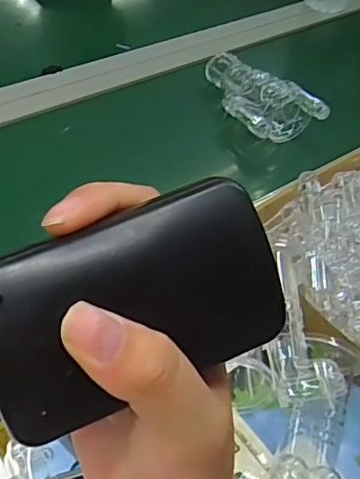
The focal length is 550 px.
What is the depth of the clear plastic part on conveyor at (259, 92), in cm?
84.6
